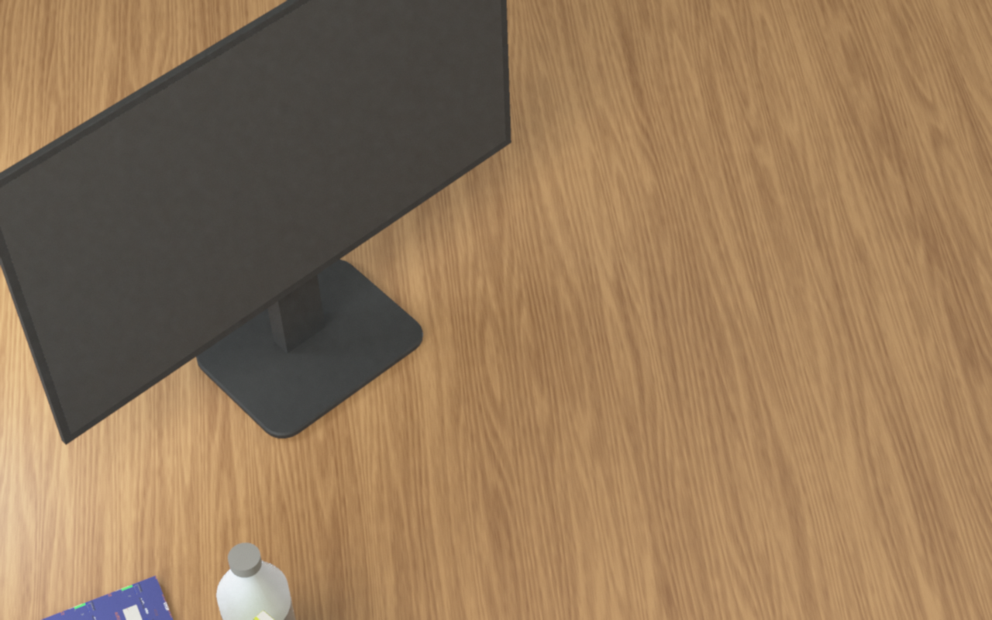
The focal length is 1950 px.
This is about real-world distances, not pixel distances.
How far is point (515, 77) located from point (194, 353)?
64.3cm

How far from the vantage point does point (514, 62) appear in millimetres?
2499

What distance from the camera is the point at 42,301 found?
184.1 centimetres

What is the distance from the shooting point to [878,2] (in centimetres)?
255.0

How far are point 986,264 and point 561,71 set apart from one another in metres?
0.591

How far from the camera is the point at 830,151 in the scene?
7.824 ft

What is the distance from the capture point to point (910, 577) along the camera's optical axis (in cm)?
200.4

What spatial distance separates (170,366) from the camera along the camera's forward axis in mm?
2042

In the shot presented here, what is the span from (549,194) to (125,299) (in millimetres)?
620

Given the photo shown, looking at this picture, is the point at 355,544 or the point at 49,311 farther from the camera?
the point at 355,544

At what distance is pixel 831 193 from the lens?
2341 millimetres

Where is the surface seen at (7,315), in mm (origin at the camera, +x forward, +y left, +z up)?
(2258, 566, -7)

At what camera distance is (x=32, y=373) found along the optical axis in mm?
2204

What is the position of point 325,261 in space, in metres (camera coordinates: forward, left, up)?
(2.128, 0.186, 0.053)

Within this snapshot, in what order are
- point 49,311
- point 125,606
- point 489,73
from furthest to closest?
point 489,73 → point 125,606 → point 49,311

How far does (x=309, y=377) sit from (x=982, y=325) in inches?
29.99

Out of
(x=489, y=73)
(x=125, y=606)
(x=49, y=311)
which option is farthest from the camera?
(x=489, y=73)

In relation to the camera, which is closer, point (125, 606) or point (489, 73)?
point (125, 606)

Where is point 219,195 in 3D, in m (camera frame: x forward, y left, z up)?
(1.933, 0.274, 0.113)

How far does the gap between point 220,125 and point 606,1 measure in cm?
83.9

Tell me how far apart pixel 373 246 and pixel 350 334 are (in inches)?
5.61

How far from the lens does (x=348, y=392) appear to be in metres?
2.163
